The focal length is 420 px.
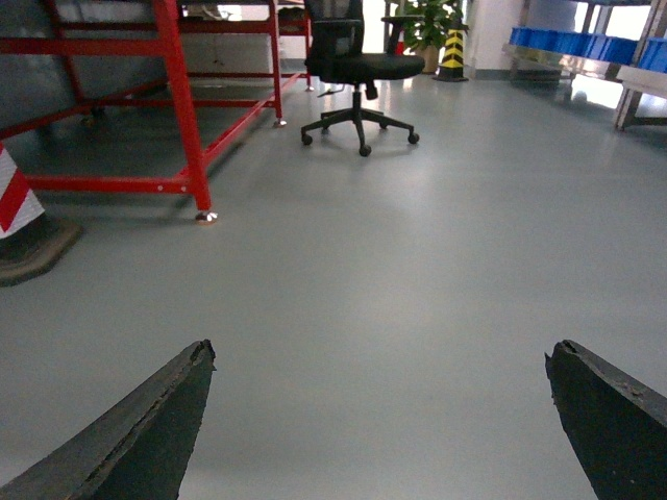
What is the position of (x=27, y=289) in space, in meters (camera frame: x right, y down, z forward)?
(-0.848, 0.082, 1.126)

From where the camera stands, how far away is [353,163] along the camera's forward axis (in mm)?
2059

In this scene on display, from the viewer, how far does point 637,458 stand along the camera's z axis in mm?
75

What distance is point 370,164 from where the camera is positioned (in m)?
2.042

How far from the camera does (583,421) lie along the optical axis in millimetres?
87

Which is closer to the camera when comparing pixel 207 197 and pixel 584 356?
pixel 584 356

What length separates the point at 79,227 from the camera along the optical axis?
1383 mm

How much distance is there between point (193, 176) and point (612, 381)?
145.1cm

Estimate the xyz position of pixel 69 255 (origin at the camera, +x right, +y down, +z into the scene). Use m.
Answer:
(-0.834, -0.010, 1.277)

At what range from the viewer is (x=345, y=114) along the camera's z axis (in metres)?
2.335

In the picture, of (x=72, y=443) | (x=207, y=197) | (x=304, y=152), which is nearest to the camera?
(x=72, y=443)

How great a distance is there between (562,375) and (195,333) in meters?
0.966

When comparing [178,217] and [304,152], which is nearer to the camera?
[178,217]

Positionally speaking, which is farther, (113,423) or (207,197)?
(207,197)

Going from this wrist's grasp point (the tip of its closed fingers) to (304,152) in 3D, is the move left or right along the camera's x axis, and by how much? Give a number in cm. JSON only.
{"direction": "left", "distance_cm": 19.8}

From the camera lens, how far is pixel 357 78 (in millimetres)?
2116

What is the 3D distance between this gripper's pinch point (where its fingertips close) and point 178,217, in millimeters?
1551

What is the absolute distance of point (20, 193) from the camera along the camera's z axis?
1228 mm

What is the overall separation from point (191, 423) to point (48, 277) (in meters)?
1.344

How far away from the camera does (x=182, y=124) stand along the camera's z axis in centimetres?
130.0

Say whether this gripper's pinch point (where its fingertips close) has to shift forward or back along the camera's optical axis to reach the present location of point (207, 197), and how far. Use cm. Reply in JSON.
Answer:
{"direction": "forward", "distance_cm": 135.4}

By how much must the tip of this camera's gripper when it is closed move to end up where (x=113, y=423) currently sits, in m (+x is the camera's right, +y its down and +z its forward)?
(-0.047, 0.005, -0.031)

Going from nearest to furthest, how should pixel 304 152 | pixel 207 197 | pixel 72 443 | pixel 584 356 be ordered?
pixel 72 443 < pixel 584 356 < pixel 207 197 < pixel 304 152

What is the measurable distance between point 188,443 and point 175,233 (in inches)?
55.95

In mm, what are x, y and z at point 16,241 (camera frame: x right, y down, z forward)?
(-927, -51, 1188)
